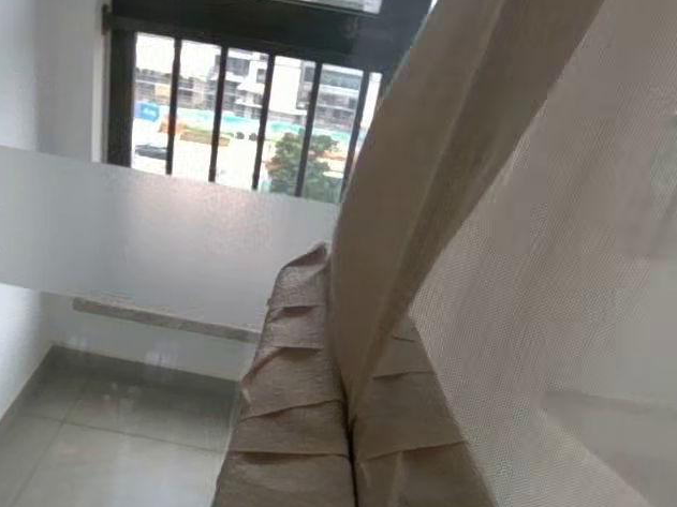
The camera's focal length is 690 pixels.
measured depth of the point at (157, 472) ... 5.7 ft
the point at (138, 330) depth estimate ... 6.5 ft
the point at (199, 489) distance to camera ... 5.7 ft
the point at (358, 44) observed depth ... 6.0 ft
